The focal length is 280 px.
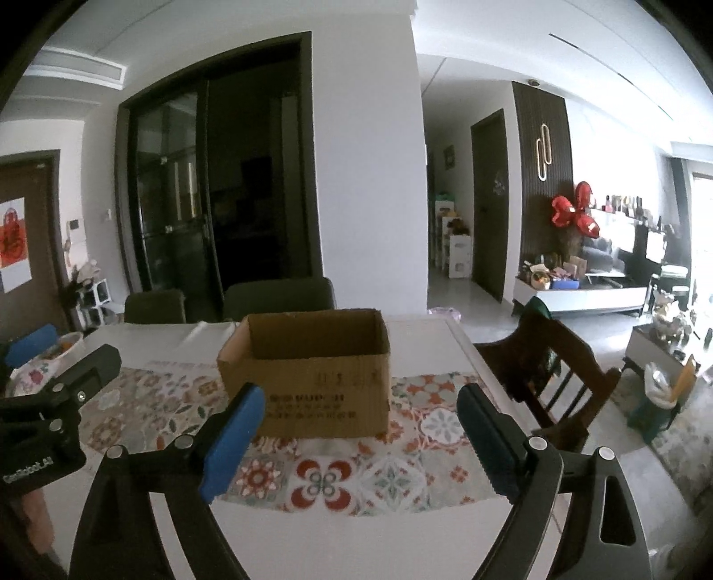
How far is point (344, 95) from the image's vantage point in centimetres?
115.2

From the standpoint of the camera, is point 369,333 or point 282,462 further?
point 369,333

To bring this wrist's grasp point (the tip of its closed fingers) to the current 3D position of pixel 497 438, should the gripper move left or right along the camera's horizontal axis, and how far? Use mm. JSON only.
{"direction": "right", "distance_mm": 44}

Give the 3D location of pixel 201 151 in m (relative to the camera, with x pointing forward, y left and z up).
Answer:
(1.325, 1.012, 0.986)

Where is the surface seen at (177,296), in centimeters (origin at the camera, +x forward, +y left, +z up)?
(82.8, 65.9, 3.8)

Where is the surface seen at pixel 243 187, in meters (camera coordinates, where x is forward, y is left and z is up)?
(1.488, 0.735, 0.746)

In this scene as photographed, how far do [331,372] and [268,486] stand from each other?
0.18 metres

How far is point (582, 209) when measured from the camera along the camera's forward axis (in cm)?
188.9

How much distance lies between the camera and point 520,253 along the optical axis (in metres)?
2.22

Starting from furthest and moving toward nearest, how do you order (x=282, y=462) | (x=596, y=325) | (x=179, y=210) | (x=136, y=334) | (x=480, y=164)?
1. (x=480, y=164)
2. (x=596, y=325)
3. (x=179, y=210)
4. (x=136, y=334)
5. (x=282, y=462)

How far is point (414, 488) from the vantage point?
290 millimetres

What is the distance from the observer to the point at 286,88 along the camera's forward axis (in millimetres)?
1265

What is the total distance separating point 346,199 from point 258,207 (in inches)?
23.26

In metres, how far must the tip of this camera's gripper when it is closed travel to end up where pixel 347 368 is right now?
0.20

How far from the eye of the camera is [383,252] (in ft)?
4.89

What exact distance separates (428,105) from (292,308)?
3.25 meters

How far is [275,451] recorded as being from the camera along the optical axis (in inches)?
13.98

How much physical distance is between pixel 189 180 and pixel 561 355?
6.702 ft

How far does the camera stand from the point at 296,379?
1.084 feet

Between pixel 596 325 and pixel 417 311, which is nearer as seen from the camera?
pixel 417 311

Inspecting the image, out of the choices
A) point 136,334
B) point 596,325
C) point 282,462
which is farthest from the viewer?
point 596,325

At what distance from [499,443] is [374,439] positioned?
342 millimetres

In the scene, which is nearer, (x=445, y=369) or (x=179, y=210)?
(x=445, y=369)

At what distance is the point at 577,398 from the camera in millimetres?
408

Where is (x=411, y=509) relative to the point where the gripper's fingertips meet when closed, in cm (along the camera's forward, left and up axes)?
(13.2, -5.9, -20.5)

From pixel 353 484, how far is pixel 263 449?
0.15m

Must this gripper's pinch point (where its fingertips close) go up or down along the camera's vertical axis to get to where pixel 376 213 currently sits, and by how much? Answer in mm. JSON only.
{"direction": "up", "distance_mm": 535}
